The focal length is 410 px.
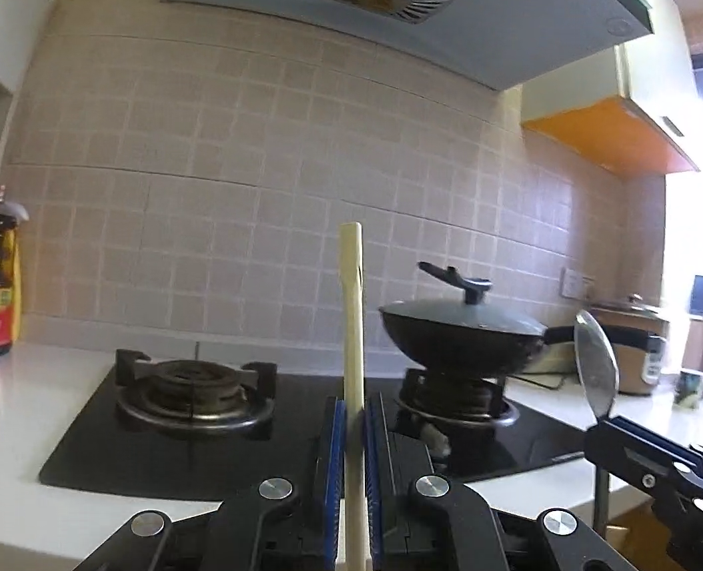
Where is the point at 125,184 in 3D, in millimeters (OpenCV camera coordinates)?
(-440, -203, 699)

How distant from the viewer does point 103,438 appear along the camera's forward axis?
35.1cm

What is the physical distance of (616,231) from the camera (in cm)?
120.6

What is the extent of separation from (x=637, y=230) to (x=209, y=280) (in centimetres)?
132.0

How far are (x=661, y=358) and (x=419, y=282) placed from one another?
2.286ft

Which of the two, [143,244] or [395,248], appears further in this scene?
[395,248]

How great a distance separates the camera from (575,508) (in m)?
0.338

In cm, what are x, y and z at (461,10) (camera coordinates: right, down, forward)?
(23.0, -58.9, 71.0)

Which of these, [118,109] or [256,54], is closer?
[118,109]

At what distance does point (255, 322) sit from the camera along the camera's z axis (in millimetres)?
812

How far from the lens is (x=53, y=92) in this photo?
24.28 inches

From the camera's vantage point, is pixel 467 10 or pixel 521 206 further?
pixel 521 206

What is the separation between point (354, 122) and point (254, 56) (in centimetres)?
26.8

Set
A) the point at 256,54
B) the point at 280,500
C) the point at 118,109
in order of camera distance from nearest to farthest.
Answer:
the point at 280,500 < the point at 118,109 < the point at 256,54

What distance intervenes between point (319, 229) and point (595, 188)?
3.078 feet

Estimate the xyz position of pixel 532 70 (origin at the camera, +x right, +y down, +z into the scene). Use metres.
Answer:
(0.439, -0.532, 0.837)

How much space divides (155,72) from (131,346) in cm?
56.0

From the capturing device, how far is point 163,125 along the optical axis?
715 mm

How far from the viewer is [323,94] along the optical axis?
827 millimetres

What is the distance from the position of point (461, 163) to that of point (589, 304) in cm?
64.0

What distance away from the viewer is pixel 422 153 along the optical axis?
919mm

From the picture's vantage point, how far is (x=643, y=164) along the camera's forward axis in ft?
3.378

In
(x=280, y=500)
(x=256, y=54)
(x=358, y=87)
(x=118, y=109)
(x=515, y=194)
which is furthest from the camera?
(x=515, y=194)
